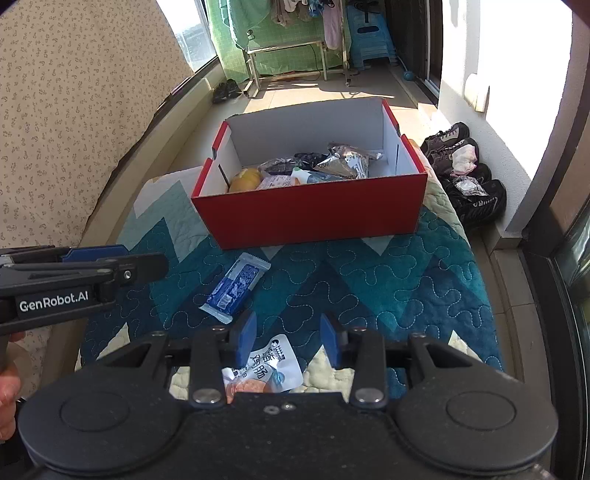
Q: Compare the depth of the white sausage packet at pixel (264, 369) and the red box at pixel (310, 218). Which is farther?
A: the red box
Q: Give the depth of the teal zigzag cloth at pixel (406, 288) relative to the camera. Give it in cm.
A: 29.0 centimetres
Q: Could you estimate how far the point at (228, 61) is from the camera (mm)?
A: 1658 millimetres
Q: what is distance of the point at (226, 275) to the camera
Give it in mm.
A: 332 millimetres
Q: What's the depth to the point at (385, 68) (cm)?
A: 159.0 centimetres
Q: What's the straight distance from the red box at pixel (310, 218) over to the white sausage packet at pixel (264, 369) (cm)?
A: 17.3 centimetres
